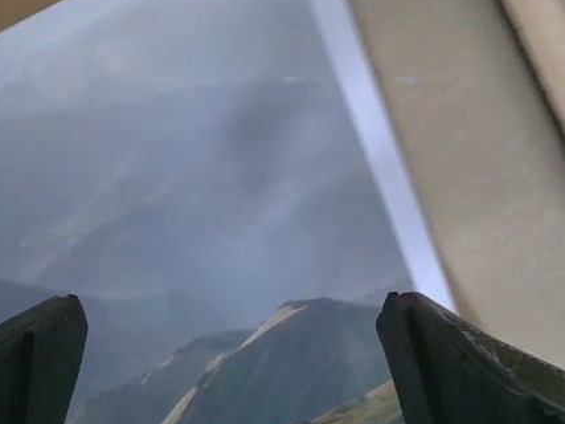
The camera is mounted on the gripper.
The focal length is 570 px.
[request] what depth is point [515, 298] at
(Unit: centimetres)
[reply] approx. 23.6 centimetres
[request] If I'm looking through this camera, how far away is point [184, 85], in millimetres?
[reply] approx. 230 millimetres
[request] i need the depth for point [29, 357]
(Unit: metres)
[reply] approx. 0.113 metres
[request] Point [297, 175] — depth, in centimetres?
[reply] approx. 23.4 centimetres
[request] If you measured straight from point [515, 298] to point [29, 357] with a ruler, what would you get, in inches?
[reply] approx. 7.6 inches
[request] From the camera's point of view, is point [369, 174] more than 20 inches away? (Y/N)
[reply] N
